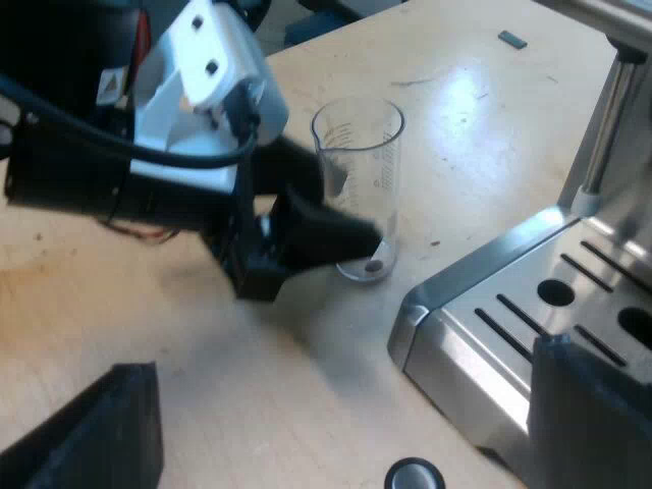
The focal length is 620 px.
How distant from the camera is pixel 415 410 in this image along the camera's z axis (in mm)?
350

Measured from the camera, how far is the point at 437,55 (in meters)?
0.605

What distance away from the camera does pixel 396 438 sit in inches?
13.37

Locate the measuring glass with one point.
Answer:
(358, 154)

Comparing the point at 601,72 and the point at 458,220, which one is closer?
the point at 458,220

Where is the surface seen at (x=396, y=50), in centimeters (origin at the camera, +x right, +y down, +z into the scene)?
(6.1, -20.3, 61.7)

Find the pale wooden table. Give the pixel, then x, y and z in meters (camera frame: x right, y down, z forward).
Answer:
(459,103), at (0.110, -0.134, 0.549)

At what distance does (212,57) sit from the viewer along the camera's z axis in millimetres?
265

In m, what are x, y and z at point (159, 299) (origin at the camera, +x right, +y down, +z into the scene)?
(-0.118, 0.029, 0.420)

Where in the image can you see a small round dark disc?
(415,476)

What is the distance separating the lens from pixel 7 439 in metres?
0.357

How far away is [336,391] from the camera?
1.187 ft

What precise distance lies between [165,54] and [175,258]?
19.1 centimetres

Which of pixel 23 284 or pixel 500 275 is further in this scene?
pixel 23 284

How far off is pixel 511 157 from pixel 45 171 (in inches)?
13.76

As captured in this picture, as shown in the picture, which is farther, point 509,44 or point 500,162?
point 509,44

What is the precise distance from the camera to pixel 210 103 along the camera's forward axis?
0.267m

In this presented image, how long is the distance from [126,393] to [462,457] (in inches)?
10.58

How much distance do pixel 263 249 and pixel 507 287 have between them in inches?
5.24

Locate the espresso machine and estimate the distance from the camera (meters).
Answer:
(530, 307), 0.324 meters

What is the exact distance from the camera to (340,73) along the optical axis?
0.595 m
